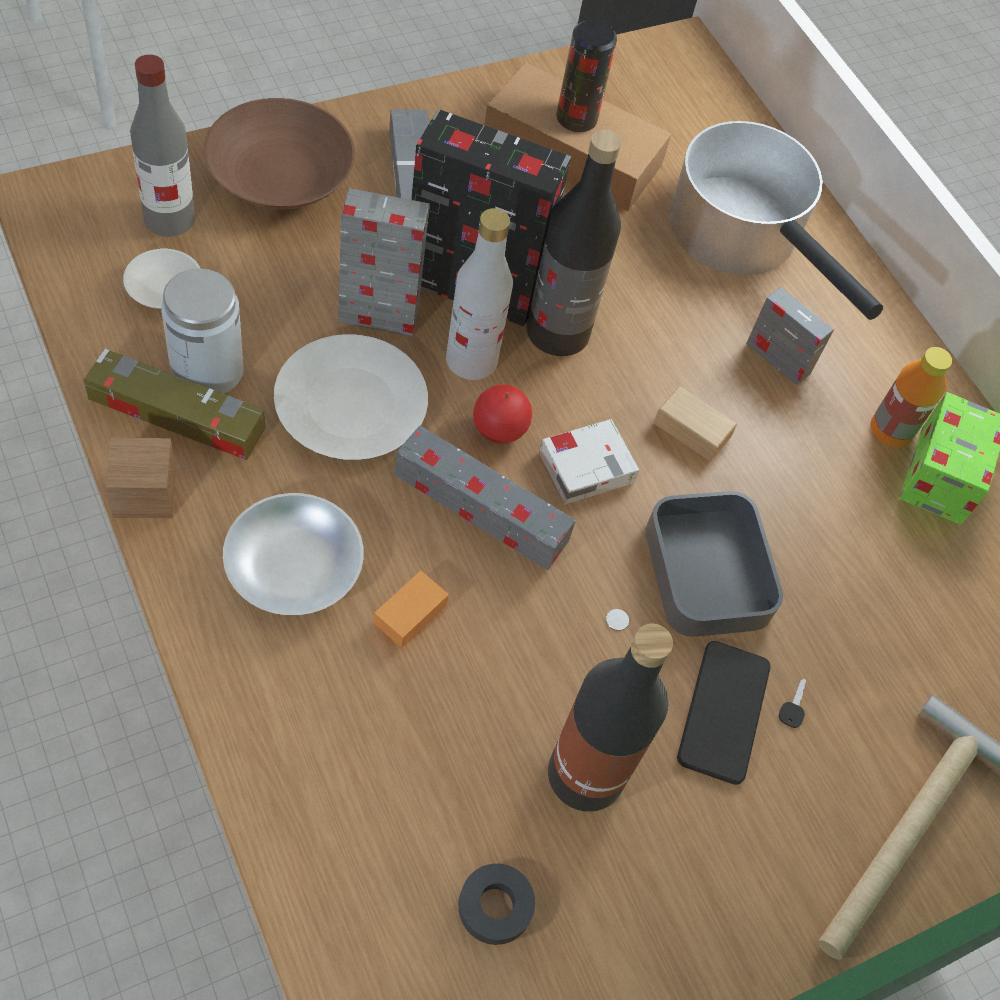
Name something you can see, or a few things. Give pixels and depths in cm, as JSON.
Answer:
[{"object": "pot", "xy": [756, 191], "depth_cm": 172.8}, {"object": "bowl", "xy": [279, 153], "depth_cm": 166.2}]

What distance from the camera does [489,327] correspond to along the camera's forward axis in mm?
1443

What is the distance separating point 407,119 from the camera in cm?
167.3

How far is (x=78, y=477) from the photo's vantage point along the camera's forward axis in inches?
96.34

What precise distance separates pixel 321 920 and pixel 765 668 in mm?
508

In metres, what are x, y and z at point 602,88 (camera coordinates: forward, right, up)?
(1.615, 0.124, 0.498)

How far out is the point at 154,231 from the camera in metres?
1.57

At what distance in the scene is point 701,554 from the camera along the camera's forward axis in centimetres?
143.4

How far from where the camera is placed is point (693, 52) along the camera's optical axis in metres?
1.86

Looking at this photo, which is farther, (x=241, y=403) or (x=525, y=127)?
(x=525, y=127)

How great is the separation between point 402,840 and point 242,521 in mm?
363

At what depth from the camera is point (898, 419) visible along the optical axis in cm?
150.5

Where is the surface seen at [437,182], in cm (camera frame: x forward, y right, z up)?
(143.0, -6.7, 34.0)

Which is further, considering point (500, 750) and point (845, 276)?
point (845, 276)

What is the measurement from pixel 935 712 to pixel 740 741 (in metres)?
0.20

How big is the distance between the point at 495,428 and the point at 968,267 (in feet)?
1.96

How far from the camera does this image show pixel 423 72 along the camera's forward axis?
311.3 centimetres

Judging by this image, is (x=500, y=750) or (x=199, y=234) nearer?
(x=500, y=750)
